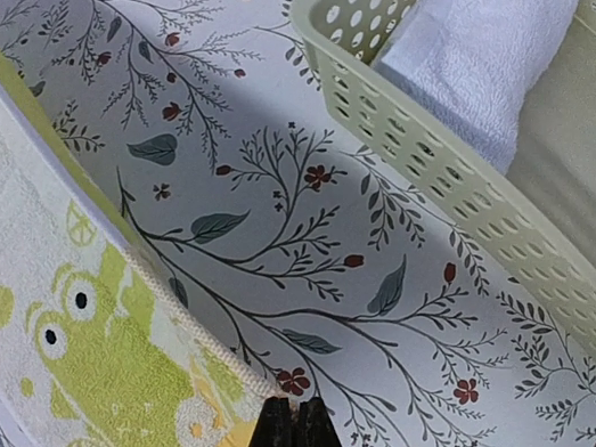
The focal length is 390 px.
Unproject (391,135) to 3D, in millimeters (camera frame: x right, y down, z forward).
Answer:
(40, -37, 158)

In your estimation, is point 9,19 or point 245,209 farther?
point 9,19

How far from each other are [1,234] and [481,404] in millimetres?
314

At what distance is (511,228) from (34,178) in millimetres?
273

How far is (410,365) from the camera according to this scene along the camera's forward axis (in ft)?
0.597

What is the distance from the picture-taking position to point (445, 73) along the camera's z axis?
0.456 ft

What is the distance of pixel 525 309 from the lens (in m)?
0.180

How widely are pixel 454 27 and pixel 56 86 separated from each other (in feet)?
0.851

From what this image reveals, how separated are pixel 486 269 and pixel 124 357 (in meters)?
0.199

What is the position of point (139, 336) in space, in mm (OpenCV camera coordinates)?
(-85, 61, 192)

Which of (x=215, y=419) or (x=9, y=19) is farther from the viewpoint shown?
(x=9, y=19)

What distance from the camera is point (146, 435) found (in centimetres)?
18.4

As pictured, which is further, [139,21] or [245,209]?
[139,21]

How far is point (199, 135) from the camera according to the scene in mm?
213

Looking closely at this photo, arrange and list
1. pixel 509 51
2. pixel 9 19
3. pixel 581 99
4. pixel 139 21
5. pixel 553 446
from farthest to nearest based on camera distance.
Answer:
pixel 9 19, pixel 139 21, pixel 581 99, pixel 553 446, pixel 509 51

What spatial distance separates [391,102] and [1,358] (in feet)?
0.912

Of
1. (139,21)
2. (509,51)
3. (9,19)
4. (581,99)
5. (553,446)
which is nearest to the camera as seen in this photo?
(509,51)

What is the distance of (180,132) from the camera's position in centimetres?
21.4

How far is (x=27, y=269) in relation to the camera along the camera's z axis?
0.677 ft

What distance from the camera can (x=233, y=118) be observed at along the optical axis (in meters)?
0.213

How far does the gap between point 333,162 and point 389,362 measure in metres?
0.107

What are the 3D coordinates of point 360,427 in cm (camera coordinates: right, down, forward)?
(3.2, 10.4, 17.9)

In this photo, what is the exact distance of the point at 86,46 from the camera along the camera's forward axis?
0.773ft
